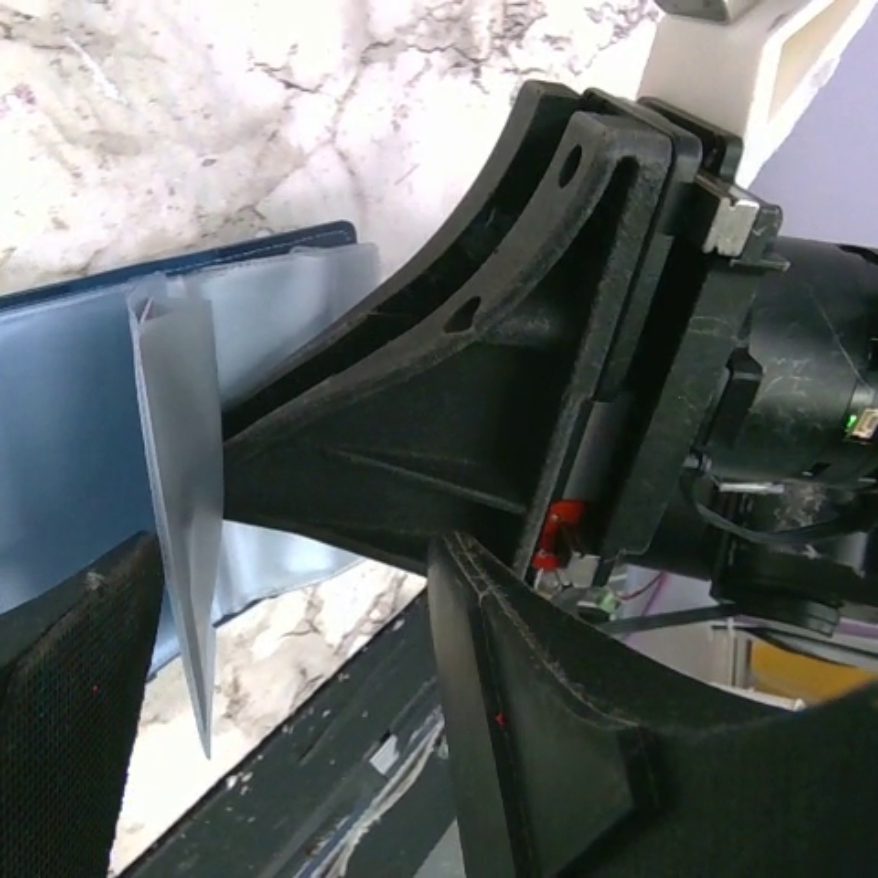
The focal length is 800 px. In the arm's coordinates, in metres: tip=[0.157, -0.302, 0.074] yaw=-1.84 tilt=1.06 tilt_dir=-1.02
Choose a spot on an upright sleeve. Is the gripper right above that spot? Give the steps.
Upright sleeve: pixel (182, 458)
Where the gripper would land: (199, 523)
Offset right in the image ≈ -0.008 m
Offset up in the image ≈ 0.014 m
Image right, in the arm's axes = (cos(yaw), sin(yaw)) = (cos(-1.84), sin(-1.84)) = (-0.266, -0.964)
Image up, in the arm's axes = (-sin(yaw), cos(yaw)) = (0.964, -0.266)
Move = offset right × image right + offset up × image up = -0.008 × (-0.266, -0.964) + 0.014 × (0.964, -0.266) = (0.016, 0.004) m
Goal = tip + move = (0.157, -0.302) + (0.016, 0.004) = (0.173, -0.298) m
Length of the move = √(0.016² + 0.004²) = 0.016 m
Lined up (within 0.02 m)? 0.016 < 0.02, so yes
